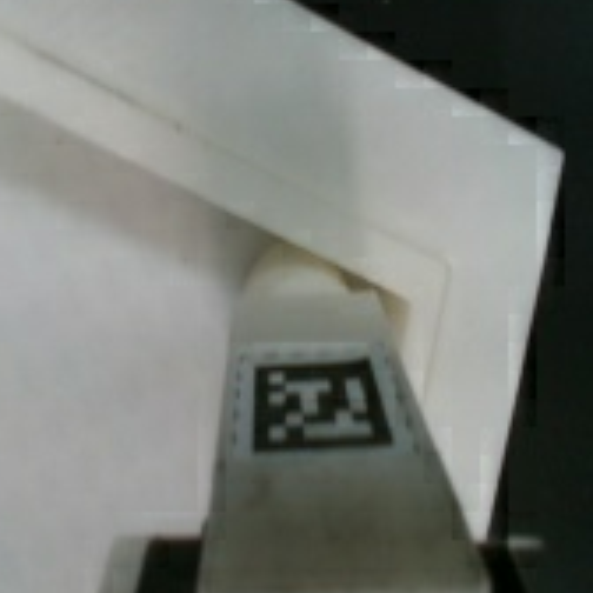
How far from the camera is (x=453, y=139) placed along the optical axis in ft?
0.398

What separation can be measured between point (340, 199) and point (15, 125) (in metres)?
0.082

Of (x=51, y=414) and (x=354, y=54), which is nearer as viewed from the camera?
(x=354, y=54)

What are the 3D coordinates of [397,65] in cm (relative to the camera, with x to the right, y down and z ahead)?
(2.1, -2.8, 11.8)

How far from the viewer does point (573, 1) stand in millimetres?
148

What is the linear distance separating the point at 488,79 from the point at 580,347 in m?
0.052

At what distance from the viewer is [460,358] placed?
0.128 metres

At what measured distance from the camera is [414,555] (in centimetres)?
6.2

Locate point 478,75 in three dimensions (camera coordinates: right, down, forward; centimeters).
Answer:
(4.8, -3.3, 14.8)

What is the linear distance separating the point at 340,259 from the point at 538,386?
7.3cm

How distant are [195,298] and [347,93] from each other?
54 mm

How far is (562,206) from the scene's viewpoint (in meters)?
0.155

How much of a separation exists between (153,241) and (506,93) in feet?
0.315

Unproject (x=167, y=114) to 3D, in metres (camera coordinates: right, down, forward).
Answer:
(-0.027, -0.021, 0.115)

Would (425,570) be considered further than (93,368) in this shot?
No

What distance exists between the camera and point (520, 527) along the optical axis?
0.167 metres

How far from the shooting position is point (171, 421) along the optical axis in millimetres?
151

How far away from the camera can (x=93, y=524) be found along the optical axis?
15.3 cm

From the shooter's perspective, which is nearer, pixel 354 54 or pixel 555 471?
pixel 354 54

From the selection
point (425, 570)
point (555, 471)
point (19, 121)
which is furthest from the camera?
point (555, 471)

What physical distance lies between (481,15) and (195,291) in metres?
0.085

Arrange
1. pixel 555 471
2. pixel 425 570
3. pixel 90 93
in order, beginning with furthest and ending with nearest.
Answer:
pixel 555 471 > pixel 90 93 > pixel 425 570

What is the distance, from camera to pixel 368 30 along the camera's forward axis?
0.144 metres
